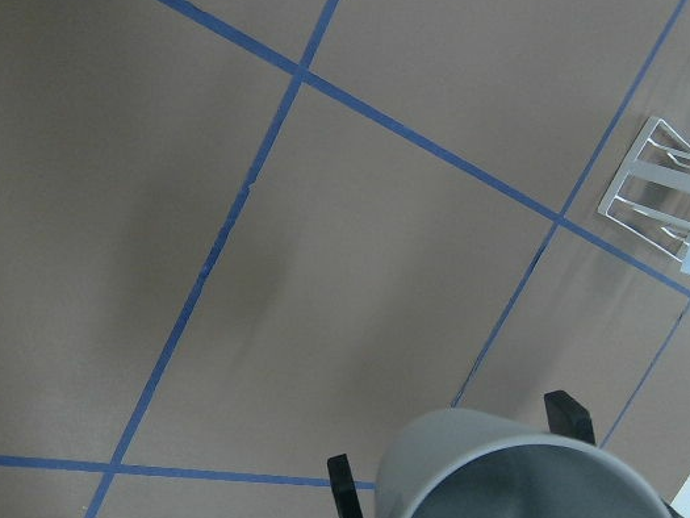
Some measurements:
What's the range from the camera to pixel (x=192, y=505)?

Approx. 62.9 cm

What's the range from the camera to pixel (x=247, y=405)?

Approx. 61.4 cm

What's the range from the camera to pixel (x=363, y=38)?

Approx. 51.9 cm

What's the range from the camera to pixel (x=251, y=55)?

Approx. 47.8 cm

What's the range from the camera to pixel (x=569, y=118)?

Approx. 68.0 cm

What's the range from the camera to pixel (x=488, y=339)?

Approx. 76.3 cm

